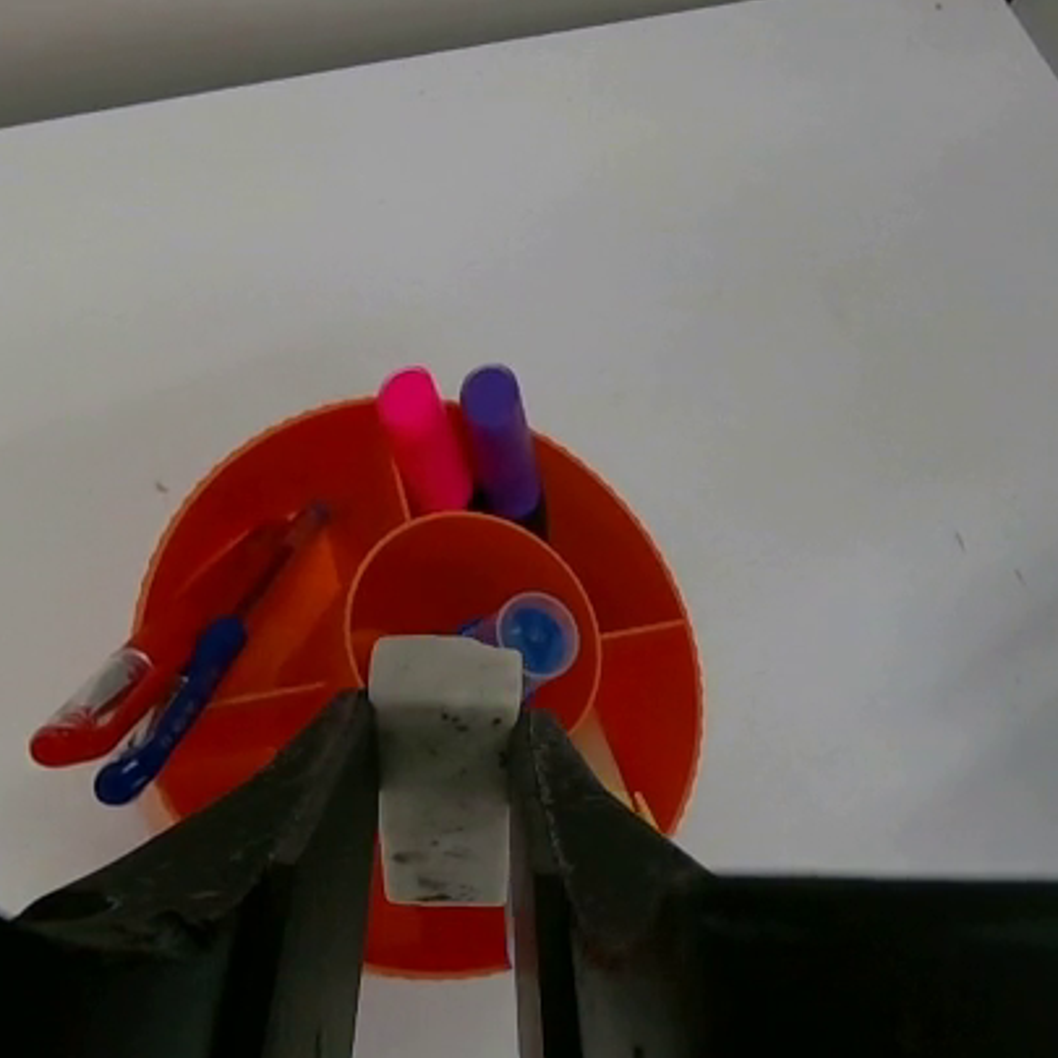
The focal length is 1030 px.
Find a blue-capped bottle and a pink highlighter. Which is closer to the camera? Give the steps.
Blue-capped bottle: at (536, 633), depth ≈ 19.6 cm
Pink highlighter: at (421, 442), depth ≈ 25.6 cm
Compare the depths: 19.6 < 25.6
Answer: blue-capped bottle
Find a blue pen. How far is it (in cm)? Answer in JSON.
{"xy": [171, 727], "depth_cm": 20.4}
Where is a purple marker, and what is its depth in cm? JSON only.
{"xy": [500, 437], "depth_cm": 26.0}
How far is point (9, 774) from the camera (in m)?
0.298
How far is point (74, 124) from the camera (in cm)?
37.0
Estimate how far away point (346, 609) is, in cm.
22.3
